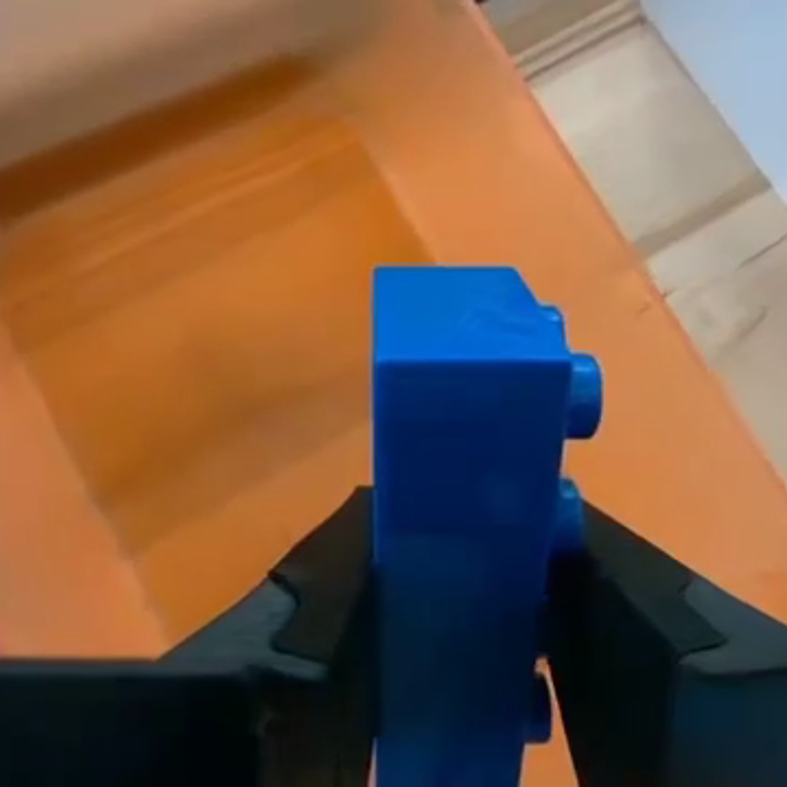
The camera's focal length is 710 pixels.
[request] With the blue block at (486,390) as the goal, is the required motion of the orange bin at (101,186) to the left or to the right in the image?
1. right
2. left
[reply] 1
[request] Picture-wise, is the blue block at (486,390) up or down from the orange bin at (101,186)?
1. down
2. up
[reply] 1
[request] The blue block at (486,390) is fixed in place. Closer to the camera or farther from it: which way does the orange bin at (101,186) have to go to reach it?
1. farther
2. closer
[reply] 2
